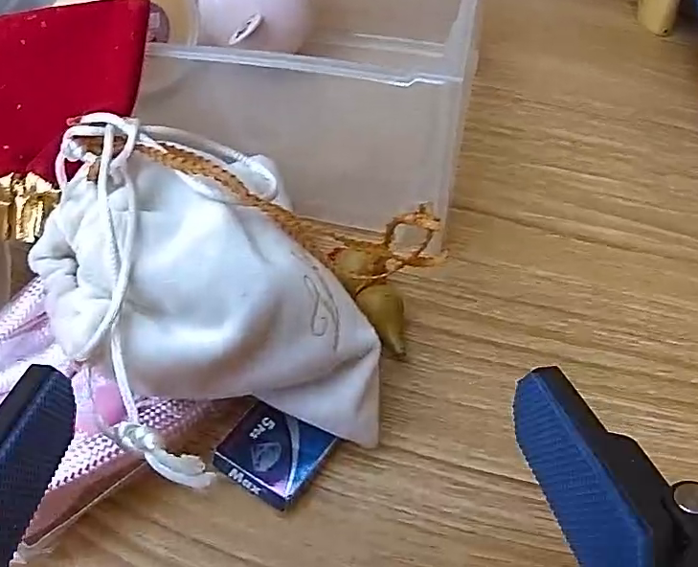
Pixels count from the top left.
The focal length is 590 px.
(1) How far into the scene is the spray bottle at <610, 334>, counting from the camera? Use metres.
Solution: spray bottle not visible
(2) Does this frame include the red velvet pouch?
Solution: yes
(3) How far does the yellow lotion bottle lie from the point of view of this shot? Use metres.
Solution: not visible
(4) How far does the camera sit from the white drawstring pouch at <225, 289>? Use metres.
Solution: ~0.135 m
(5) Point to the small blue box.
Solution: <277, 458>
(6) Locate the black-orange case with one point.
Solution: no black-orange case in this image
